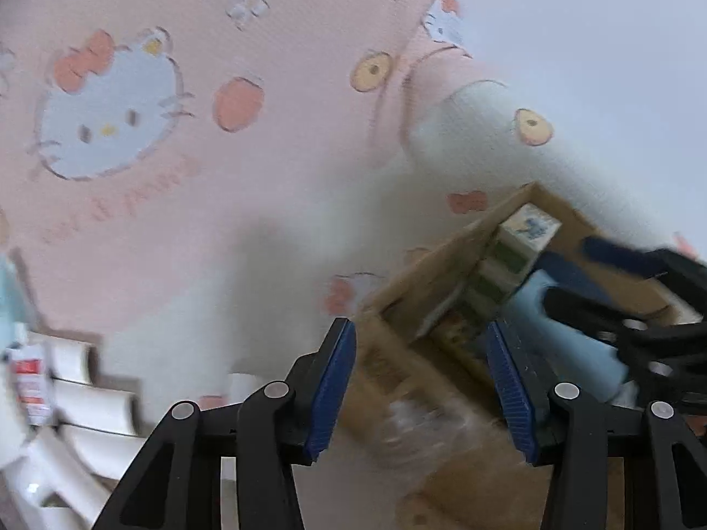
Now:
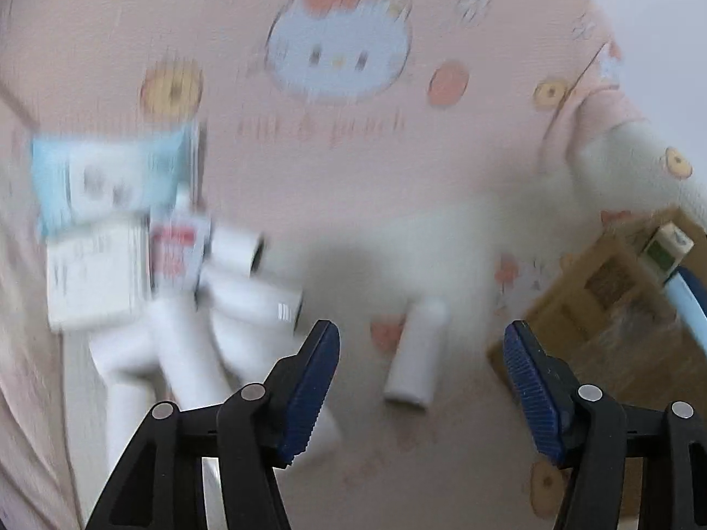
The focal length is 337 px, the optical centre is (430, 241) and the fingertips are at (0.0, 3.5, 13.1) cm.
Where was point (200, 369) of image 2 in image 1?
[80, 488]
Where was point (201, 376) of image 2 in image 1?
[83, 493]
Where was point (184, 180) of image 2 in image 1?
[18, 311]
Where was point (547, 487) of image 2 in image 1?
[421, 524]
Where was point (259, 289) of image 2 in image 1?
[100, 397]
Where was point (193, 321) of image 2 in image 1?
[60, 450]
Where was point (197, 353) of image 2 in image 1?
[73, 475]
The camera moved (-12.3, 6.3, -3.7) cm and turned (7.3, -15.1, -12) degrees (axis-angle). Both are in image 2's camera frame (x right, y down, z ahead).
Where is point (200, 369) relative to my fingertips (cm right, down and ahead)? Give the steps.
Same point in image 1: (80, 488)
Lens distortion: too large to triangulate
Depth by eye ~ 17.3 cm
Right of the camera ~ -15.3 cm
Down from the camera ~ 8.5 cm
From the fingertips = (right, down, depth) - fingertips = (-15.3, 8.5, 17.3) - (0.0, 3.5, 13.1) = (-15.3, 5.0, 4.2) cm
Is that point where the fingertips would close? no
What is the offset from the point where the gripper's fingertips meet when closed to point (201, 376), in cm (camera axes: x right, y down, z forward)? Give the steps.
Same point in image 1: (83, 493)
Lens distortion: too large to triangulate
Depth by eye ~ 17.2 cm
Right of the camera ~ -15.2 cm
Down from the camera ~ 9.0 cm
From the fingertips = (right, down, depth) - fingertips = (-15.2, 9.0, 17.2) - (0.0, 3.5, 13.1) = (-15.2, 5.5, 4.1) cm
Is that point where the fingertips would close? no
